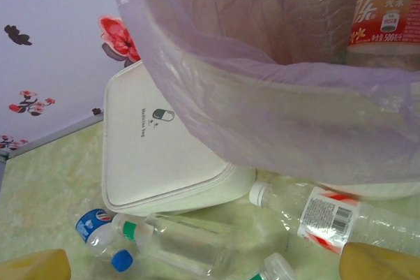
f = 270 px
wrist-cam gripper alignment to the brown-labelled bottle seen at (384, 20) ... 14 centimeters right, 8 centimeters up.
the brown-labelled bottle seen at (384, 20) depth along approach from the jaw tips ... 16 centimeters.
